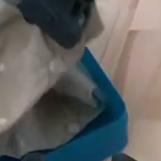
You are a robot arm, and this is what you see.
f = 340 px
(1) Depth of the blue bin at column 102, row 134 from the viewer, in centimetres?
Solution: 35.6 cm.
(2) What's the distance from my viewpoint to the spot at pixel column 59, row 19, in centimetres?
Solution: 24.3 cm.
(3) How long would a straight line from the spot at pixel column 23, row 134 to the blue bin at column 102, row 134 be, in centimetres?
Solution: 8.3 cm.
(4) For this image, determine the depth of the spot at pixel column 104, row 17. (Unit: centimetres)
Solution: 56.8 cm.
(5) Between the spot at pixel column 53, row 2 and the spot at pixel column 80, row 156, which is further from where the shot was taken?
Solution: The spot at pixel column 80, row 156.
(6) Can you estimate how far the spot at pixel column 59, row 19 is from the spot at pixel column 104, row 17, in centimetres?
Solution: 33.5 cm.
